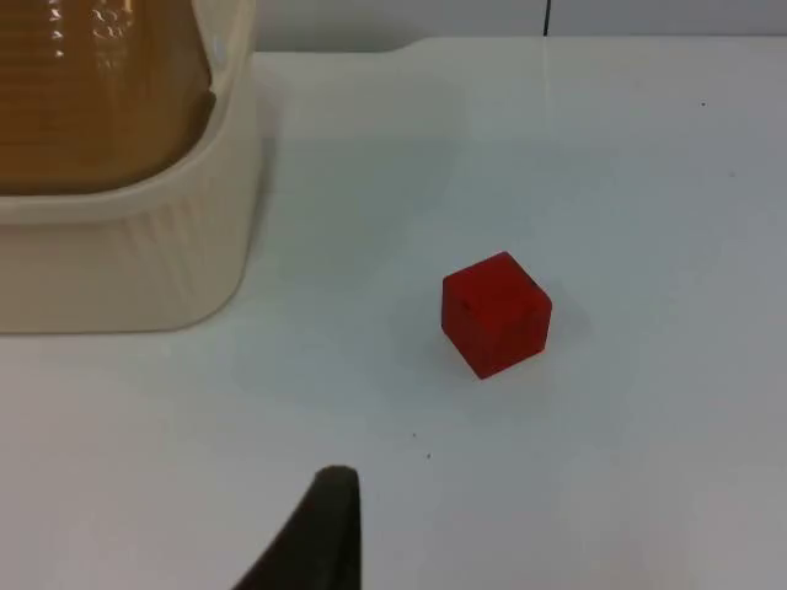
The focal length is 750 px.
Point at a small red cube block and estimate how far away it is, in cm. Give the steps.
Location: (494, 314)
Edges: (472, 265), (519, 362)
Size in the image = √((519 - 472)² + (362 - 265)²) = 108 px
Actual size ≈ 7.0 cm
Distance from the camera = focal length × actual size / size in the image = 750 × 7.0 / 108 = 48.6 cm
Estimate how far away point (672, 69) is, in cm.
70.4
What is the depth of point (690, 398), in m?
0.468
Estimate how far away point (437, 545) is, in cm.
41.0
